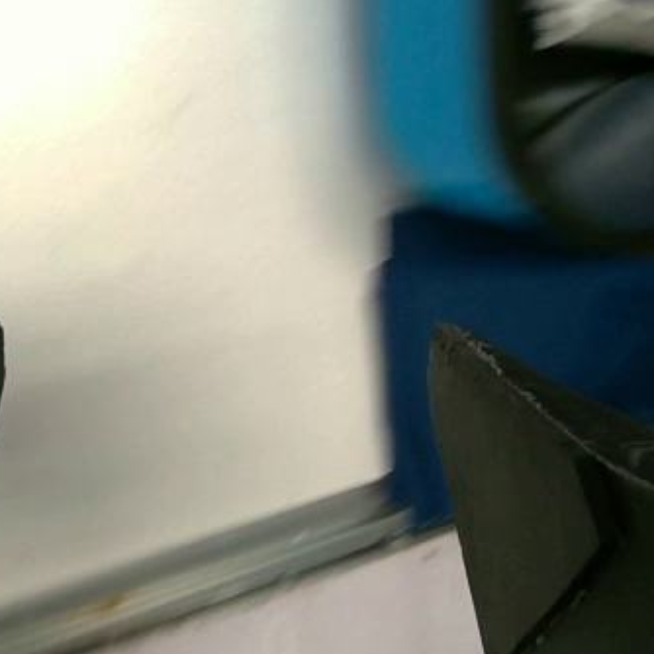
Distance from the fingertips to the blue cloth @ (627, 331): 14.7 inches.
